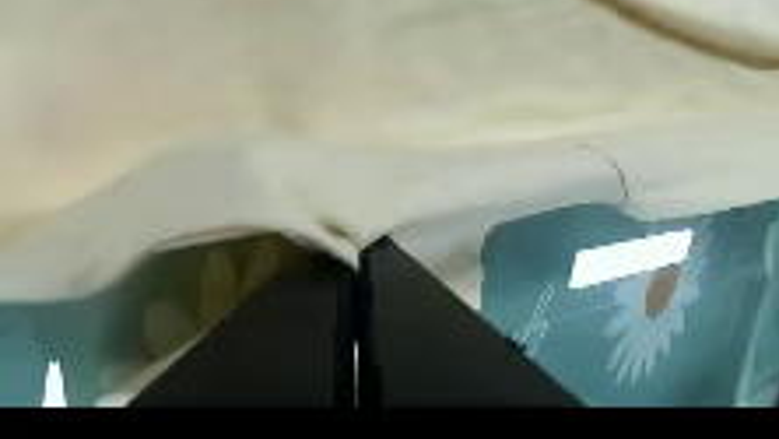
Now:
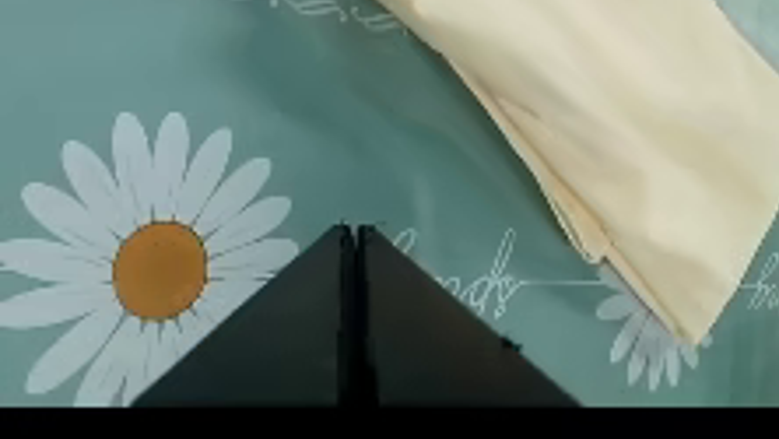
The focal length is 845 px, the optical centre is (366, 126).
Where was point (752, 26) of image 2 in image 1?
out of view
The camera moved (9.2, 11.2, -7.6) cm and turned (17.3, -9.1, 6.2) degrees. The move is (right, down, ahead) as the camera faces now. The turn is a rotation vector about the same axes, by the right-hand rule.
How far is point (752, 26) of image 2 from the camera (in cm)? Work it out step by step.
Match in image 1: out of view, so can't triangulate
Depth ≈ 54.4 cm
